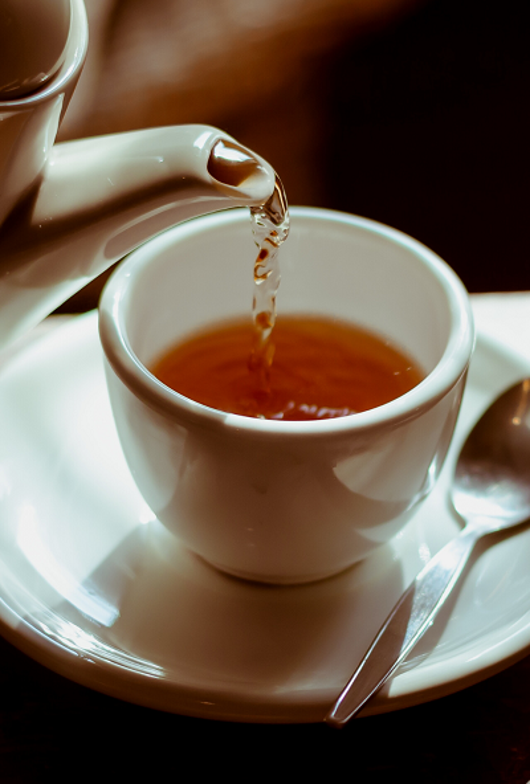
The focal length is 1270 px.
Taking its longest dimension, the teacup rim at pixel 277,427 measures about 8.3 cm.
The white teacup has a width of 8.5 cm.
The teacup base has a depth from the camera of 29.6 cm.
